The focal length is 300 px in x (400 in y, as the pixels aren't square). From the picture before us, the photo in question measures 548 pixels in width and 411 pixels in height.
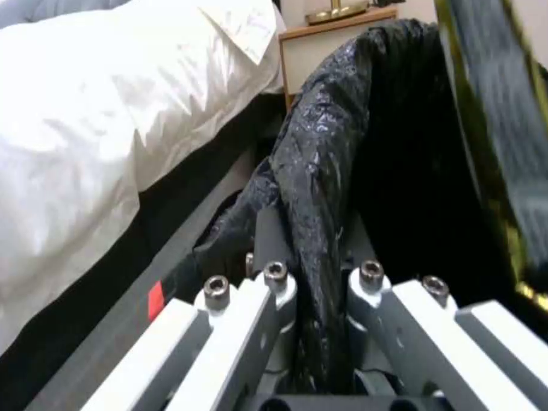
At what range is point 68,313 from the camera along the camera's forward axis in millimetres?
442

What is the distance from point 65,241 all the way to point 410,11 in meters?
1.244

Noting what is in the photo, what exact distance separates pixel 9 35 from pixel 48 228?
7.92 inches

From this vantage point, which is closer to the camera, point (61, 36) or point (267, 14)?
point (61, 36)

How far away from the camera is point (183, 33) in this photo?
664 millimetres

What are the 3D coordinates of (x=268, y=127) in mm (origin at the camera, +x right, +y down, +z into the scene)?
(-22, -234, 1174)

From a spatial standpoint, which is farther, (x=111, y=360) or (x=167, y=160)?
(x=167, y=160)

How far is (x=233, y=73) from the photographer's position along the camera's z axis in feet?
2.645

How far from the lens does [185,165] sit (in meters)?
0.691

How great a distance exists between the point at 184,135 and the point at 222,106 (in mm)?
177

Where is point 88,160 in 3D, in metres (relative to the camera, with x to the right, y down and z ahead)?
(-0.266, -0.048, 0.419)

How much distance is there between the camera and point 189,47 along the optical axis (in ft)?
2.196

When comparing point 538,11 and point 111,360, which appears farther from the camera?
point 538,11

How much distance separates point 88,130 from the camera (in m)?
0.424

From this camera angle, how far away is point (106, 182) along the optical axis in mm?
440

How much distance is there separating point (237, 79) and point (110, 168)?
46.5 cm

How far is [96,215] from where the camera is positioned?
1.421ft
